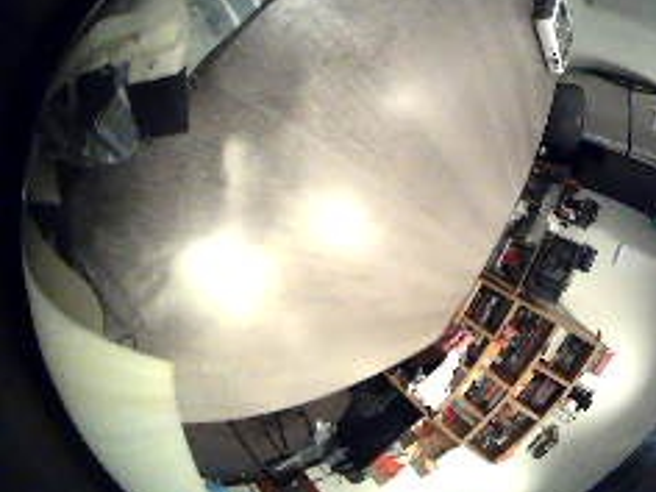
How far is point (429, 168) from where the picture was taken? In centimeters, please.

I'd say 17.1 centimeters.

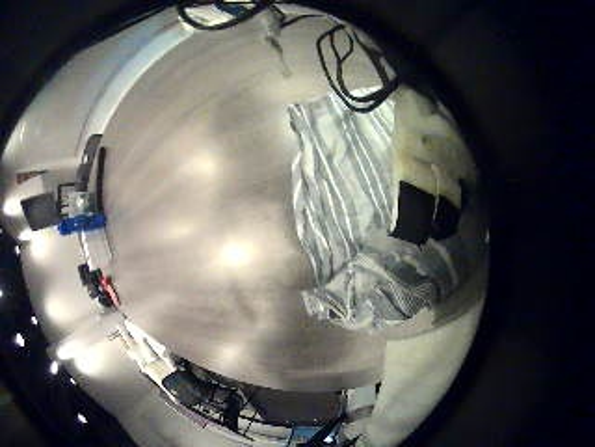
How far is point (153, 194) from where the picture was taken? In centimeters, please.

I'd say 26.2 centimeters.

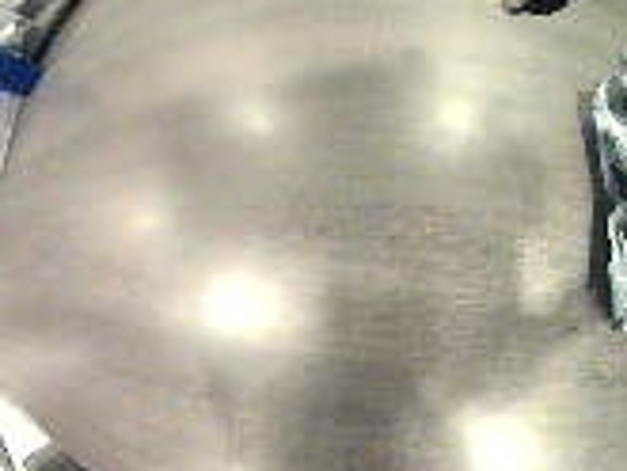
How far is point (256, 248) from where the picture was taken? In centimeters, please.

I'd say 19.2 centimeters.

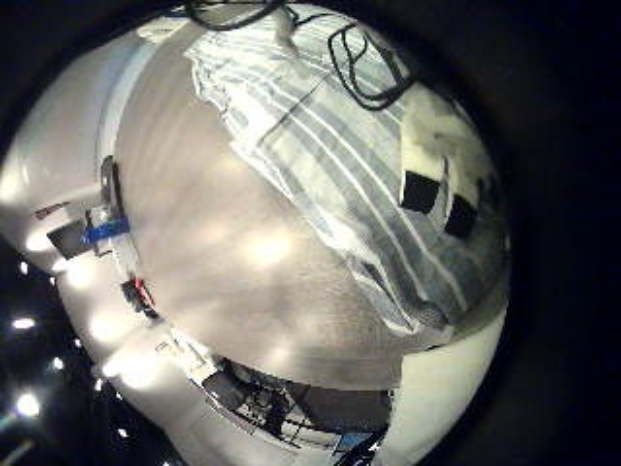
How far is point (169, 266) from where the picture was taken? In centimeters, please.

I'd say 36.9 centimeters.

